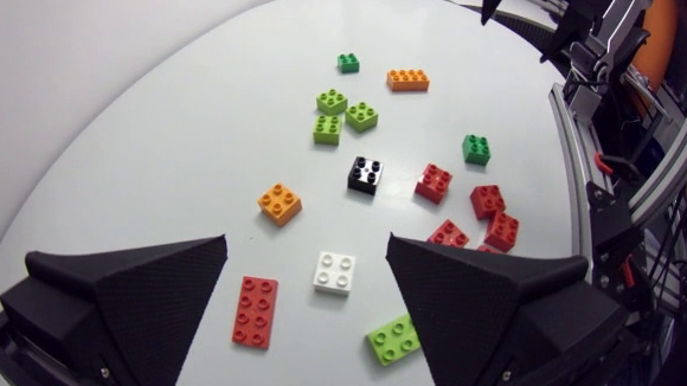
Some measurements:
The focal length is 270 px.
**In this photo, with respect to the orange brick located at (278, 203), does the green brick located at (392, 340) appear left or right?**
Right.

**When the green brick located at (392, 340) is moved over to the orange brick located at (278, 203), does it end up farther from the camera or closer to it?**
Farther.

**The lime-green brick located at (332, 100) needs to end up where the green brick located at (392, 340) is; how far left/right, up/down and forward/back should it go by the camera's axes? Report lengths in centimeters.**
3.0 centimeters to the right, 22.6 centimeters down, 18.4 centimeters back.

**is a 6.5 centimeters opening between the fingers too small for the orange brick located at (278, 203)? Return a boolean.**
False

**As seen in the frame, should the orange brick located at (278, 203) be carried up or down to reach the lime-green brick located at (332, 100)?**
Up.

